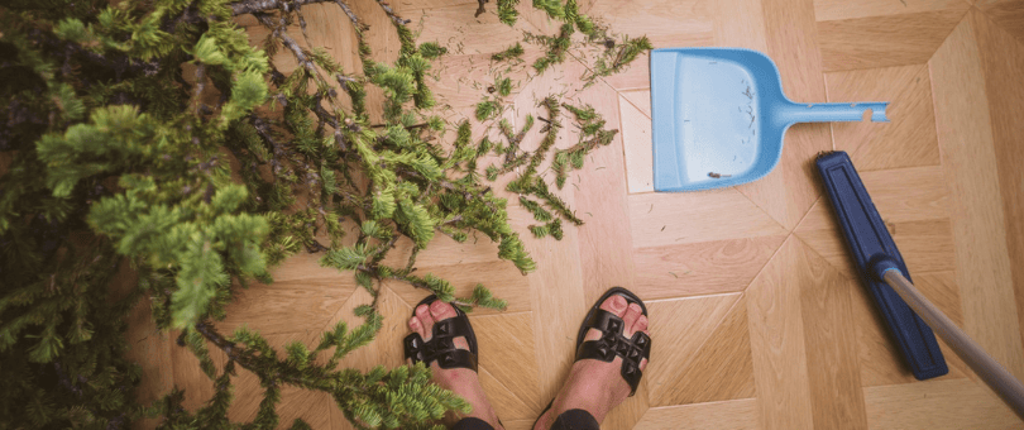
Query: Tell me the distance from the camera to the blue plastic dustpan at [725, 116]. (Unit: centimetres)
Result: 80.2 cm.
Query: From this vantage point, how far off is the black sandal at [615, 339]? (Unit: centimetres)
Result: 77.8 cm.
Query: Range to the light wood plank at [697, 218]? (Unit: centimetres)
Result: 79.6 cm.
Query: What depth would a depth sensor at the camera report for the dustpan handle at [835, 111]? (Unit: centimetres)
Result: 74.0 cm.
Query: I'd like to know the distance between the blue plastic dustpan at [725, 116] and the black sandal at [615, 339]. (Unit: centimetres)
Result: 34.7 cm.
